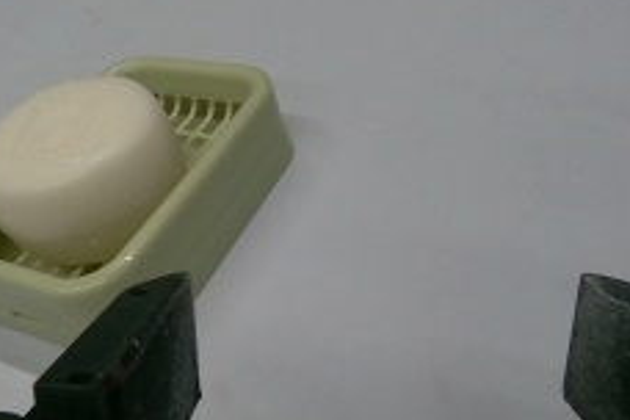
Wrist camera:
The real-world width of the round white soap bar is close to 2.5 inches.
Between the pale green slotted soap dish and the round white soap bar, the lens is nearest to the round white soap bar.
